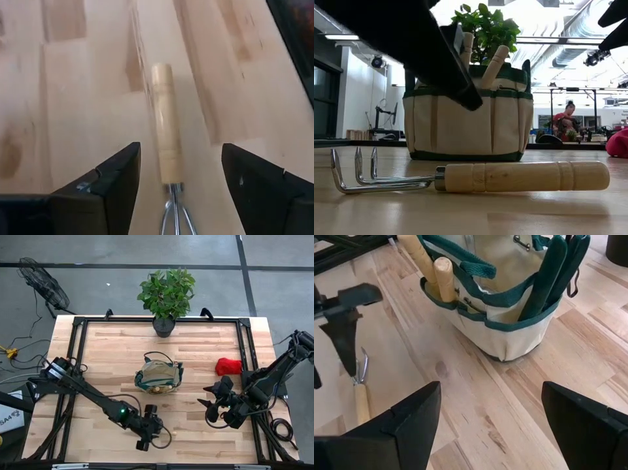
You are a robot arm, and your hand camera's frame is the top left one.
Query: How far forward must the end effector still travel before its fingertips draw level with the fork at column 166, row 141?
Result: 5.9 cm
